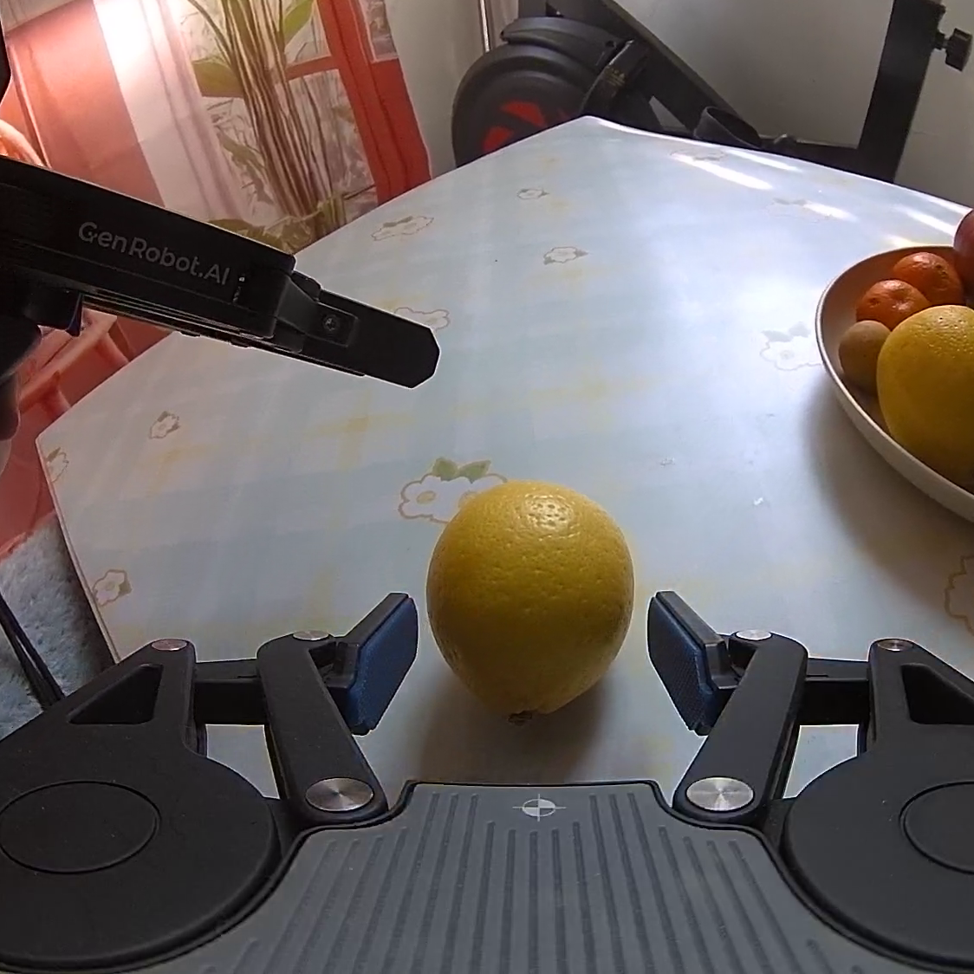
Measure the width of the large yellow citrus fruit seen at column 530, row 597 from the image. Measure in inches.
1.8 in
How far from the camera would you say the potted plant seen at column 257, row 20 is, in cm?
60.7 cm
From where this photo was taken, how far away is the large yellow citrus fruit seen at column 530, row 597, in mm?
128 mm
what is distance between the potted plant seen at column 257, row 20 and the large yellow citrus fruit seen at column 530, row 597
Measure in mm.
807 mm
